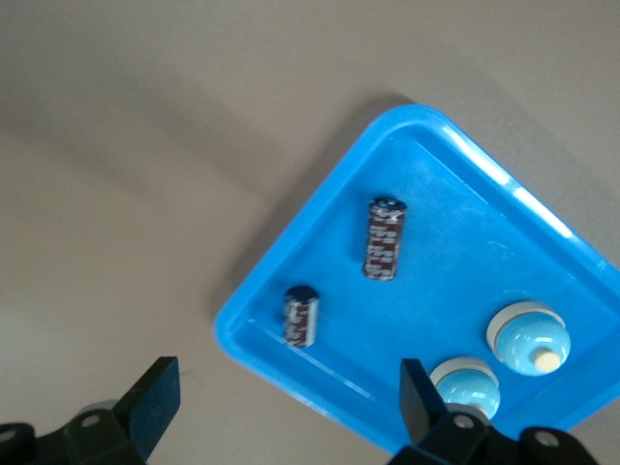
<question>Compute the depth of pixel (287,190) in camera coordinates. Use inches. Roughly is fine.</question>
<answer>I'd say 12 in.</answer>
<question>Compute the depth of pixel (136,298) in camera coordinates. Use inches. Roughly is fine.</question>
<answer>I'd say 14 in.</answer>
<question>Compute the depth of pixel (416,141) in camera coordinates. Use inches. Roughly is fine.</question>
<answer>I'd say 11 in.</answer>
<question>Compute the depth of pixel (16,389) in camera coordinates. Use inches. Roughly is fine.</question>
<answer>I'd say 16 in.</answer>
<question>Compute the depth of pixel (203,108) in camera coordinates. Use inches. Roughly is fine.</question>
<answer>I'd say 11 in.</answer>
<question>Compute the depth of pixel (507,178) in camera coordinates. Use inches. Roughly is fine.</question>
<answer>I'd say 10 in.</answer>
